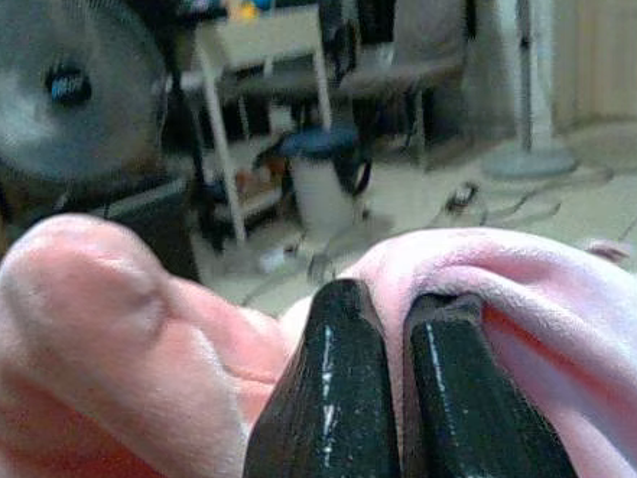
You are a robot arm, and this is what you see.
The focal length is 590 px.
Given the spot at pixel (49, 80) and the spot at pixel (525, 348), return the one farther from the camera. The spot at pixel (49, 80), by depth.
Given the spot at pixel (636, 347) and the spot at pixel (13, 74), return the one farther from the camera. The spot at pixel (13, 74), by depth.
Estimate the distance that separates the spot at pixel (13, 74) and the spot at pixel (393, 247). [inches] 50.3 inches
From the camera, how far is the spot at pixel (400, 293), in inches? Estimated at 3.5 inches.
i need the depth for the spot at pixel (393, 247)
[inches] About 4.2 inches.
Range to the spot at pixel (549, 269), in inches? About 4.0 inches.
